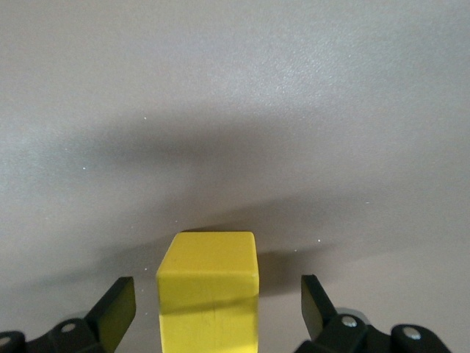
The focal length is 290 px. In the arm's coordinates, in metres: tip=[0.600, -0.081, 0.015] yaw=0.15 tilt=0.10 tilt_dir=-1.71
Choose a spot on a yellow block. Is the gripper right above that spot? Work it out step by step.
Yellow block: pixel (208, 279)
Going straight down, the gripper lands at: (218, 281)
Offset right in the picture ~ -0.003 m
Offset up in the picture ~ 0.016 m
Picture right, in the arm's axes = (cos(yaw), sin(yaw)) = (cos(0.15), sin(0.15)) = (0.989, 0.149)
Picture up, in the arm's axes = (-sin(yaw), cos(yaw)) = (-0.149, 0.989)
Move = offset right * picture right + offset up * picture up = -0.003 * (0.989, 0.149) + 0.016 * (-0.149, 0.989) = (-0.005, 0.015) m
Goal = tip + move = (0.600, -0.081) + (-0.005, 0.015) = (0.595, -0.066) m
Length of the move = sqrt((-0.005)**2 + 0.015**2) = 0.016 m
Lined up (within 0.02 m)? 0.016 < 0.02, so yes
